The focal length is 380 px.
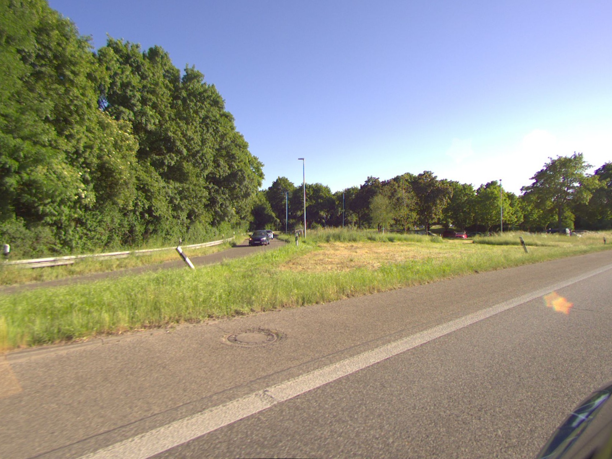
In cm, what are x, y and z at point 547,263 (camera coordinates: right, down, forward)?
(1027, 140, 1713)

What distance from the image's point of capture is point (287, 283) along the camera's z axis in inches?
307

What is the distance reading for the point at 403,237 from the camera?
40.3 metres

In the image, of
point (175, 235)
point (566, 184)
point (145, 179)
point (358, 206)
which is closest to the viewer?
point (145, 179)

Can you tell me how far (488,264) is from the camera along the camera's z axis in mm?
14710

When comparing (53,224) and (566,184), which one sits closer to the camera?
(53,224)

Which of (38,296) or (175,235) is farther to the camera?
(175,235)

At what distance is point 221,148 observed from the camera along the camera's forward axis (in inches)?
1605

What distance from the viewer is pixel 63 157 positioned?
51.5 ft

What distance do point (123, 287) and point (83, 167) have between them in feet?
42.7

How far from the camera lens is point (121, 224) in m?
21.0

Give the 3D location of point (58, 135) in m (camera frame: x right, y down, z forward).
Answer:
(-11.48, -4.21, 16.73)

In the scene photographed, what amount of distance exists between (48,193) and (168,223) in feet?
40.8

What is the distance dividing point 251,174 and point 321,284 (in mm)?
35562

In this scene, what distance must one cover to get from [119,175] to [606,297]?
18068mm

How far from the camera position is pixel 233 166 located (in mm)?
41113

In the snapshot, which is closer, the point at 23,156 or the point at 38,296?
the point at 38,296

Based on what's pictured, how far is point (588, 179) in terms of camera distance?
61.0m

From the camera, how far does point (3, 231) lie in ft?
45.4

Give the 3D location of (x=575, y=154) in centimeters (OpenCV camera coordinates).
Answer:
(4387, -1181, 6558)

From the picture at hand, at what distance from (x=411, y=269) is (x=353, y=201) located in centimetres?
6913

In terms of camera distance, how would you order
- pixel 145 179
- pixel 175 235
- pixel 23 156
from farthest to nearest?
pixel 175 235 → pixel 145 179 → pixel 23 156

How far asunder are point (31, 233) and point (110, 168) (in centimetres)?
439
